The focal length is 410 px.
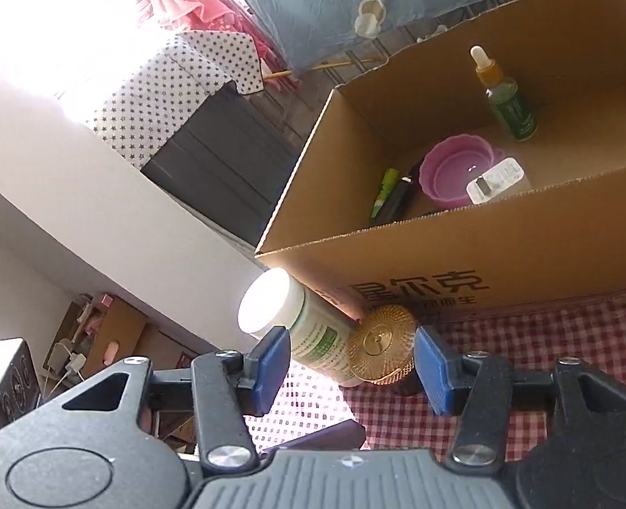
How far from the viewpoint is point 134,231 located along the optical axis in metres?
0.97

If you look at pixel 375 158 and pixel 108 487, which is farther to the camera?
pixel 375 158

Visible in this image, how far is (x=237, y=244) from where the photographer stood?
1.26 m

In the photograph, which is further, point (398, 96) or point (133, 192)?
point (133, 192)

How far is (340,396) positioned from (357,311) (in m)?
0.07

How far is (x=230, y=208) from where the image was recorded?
128.4cm

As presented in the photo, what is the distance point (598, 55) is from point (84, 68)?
185.5cm

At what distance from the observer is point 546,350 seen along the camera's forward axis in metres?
0.22

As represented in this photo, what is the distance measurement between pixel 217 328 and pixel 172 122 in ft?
1.96

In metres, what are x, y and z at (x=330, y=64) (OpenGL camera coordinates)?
(0.067, 0.858, -1.776)

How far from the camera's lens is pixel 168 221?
1048 mm

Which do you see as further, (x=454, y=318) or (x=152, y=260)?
(x=152, y=260)

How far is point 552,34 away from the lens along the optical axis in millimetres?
265

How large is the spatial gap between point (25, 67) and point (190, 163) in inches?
40.15

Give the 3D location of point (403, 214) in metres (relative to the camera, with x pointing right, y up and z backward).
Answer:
(0.085, 0.037, -0.386)

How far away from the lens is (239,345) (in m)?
1.14

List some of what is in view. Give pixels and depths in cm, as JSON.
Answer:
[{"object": "pink bowl", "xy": [460, 170], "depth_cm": 34.6}, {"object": "box", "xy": [581, 233], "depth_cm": 17.2}, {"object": "green dropper bottle", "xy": [507, 99], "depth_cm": 29.9}]

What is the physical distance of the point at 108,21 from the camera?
163.0cm
